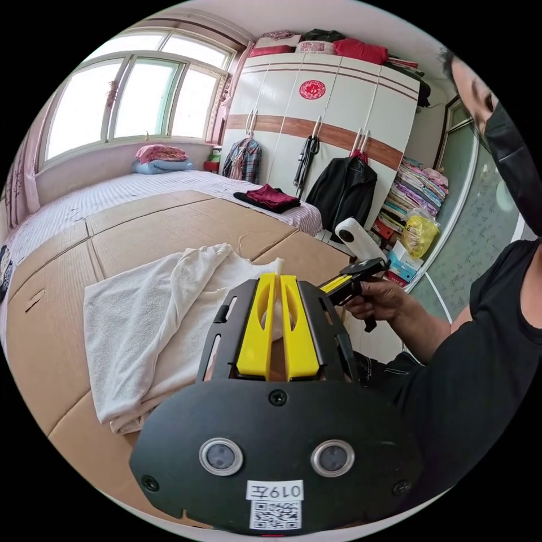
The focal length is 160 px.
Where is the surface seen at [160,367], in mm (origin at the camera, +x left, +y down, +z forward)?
(175, 145, 186)

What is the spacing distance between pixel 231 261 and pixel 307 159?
216.2 cm

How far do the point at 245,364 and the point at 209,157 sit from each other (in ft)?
12.060

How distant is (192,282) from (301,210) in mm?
1049

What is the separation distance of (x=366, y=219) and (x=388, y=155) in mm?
935

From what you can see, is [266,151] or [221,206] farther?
[266,151]

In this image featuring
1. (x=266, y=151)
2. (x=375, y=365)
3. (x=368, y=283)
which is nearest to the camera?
(x=368, y=283)

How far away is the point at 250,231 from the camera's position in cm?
62.3

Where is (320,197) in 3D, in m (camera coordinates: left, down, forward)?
(-0.628, -1.000, 1.892)

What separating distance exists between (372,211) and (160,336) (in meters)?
2.393

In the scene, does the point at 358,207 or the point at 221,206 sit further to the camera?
the point at 358,207

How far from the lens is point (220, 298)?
0.321 m

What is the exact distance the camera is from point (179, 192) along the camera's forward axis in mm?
898

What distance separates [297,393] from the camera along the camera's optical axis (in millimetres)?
47

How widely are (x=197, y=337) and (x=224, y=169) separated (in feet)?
9.467

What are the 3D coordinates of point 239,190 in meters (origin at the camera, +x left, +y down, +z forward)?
(0.292, -0.730, 1.261)

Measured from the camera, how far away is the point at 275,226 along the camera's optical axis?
2.387 feet

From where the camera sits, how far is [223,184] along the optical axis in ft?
4.470

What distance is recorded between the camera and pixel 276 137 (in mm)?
1885

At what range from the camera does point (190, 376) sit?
0.193 meters

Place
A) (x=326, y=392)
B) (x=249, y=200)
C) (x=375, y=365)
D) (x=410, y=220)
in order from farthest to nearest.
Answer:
1. (x=410, y=220)
2. (x=249, y=200)
3. (x=375, y=365)
4. (x=326, y=392)

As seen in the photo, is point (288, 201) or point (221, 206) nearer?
point (221, 206)

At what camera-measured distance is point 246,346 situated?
2.80 inches
